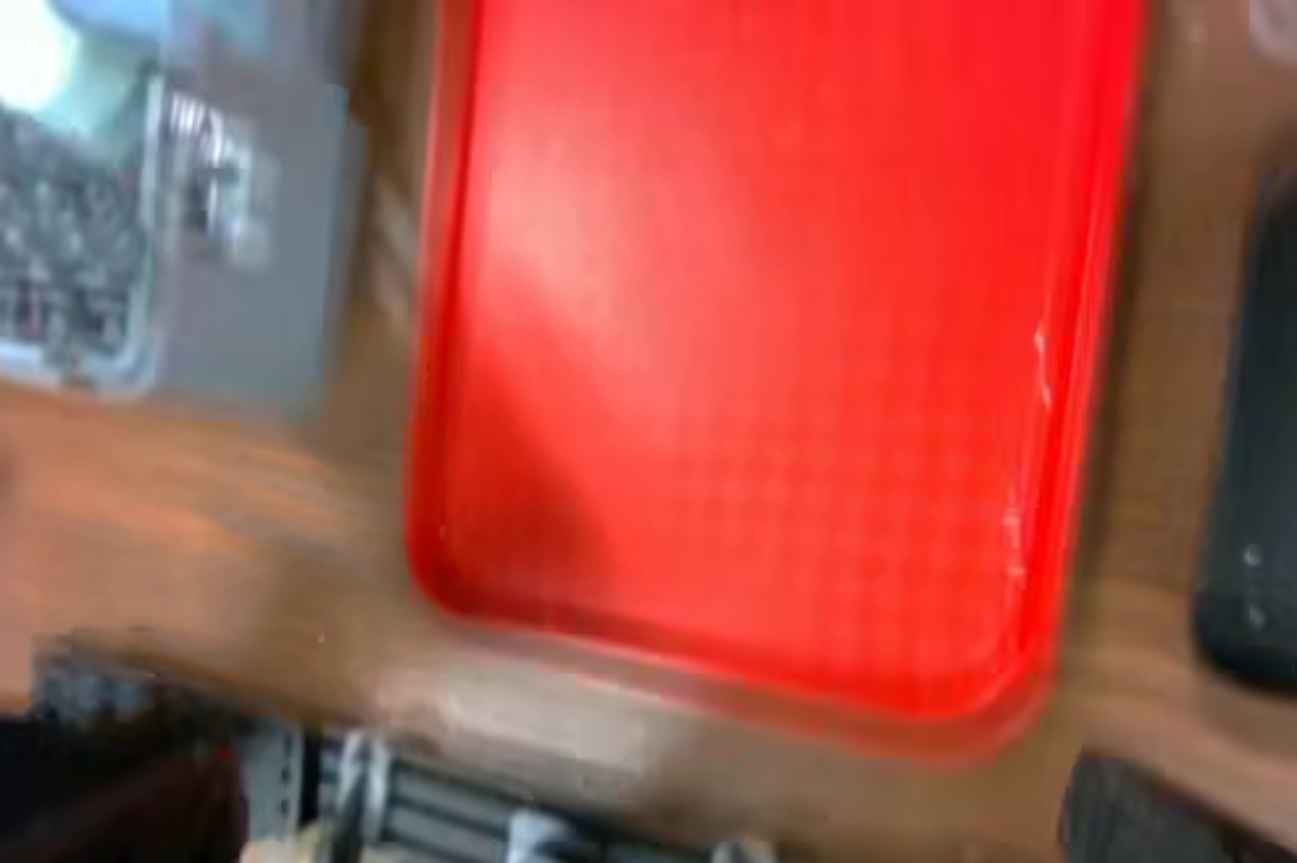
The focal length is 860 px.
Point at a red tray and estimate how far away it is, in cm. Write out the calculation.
Position in the image: (780, 193)
Opposite edges: (428, 314), (1091, 365)
Size in pixels = √((1091 − 428)² + (365 − 314)²) = 665 px
True size ≈ 30.6 cm
Distance from the camera = focal length × true size ÷ size in pixels = 860 × 30.6 ÷ 665 = 39.6 cm
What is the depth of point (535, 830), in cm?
41.4
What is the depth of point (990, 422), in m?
0.335
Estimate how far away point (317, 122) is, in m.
0.440
